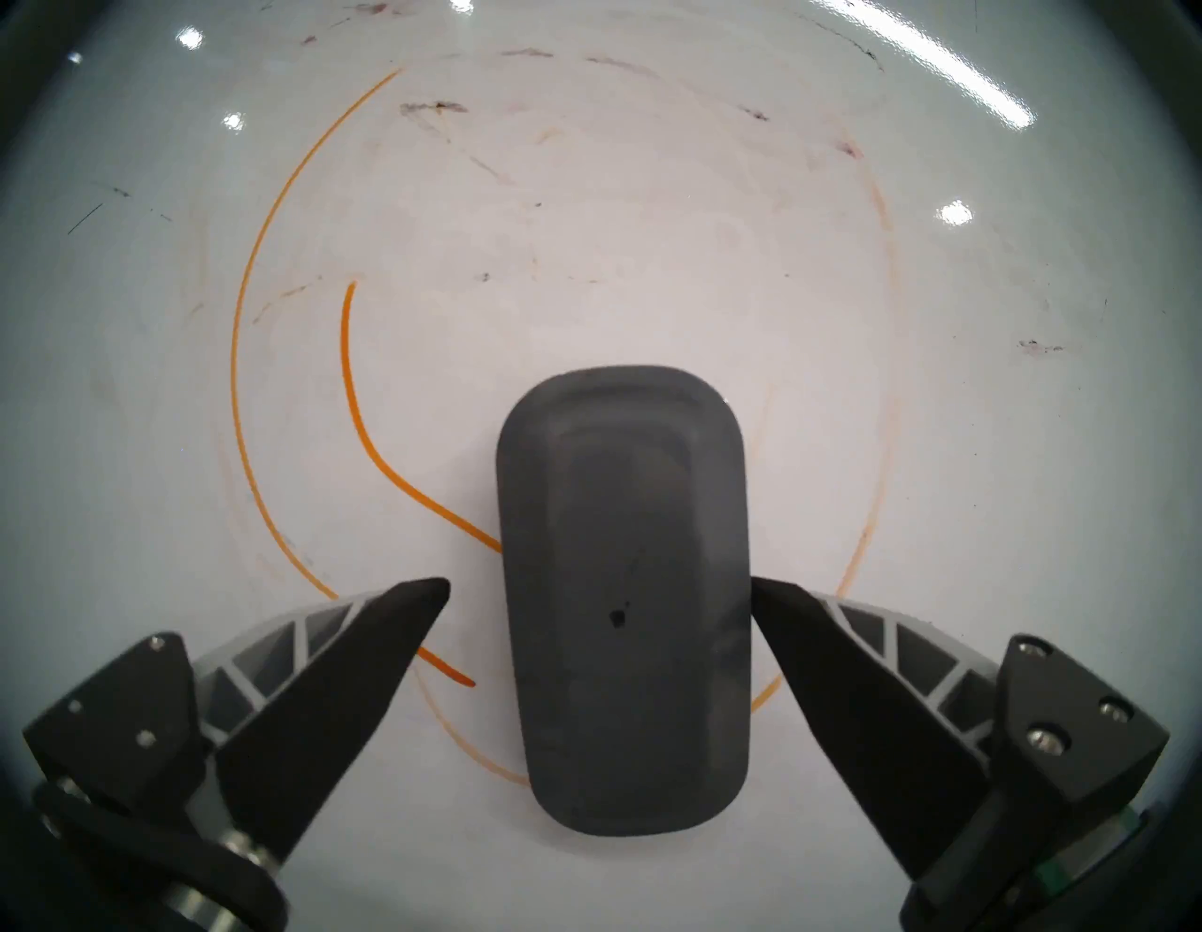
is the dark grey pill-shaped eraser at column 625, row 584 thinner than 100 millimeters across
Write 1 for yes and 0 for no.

1

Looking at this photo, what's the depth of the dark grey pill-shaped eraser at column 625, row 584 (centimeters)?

10.5 centimeters

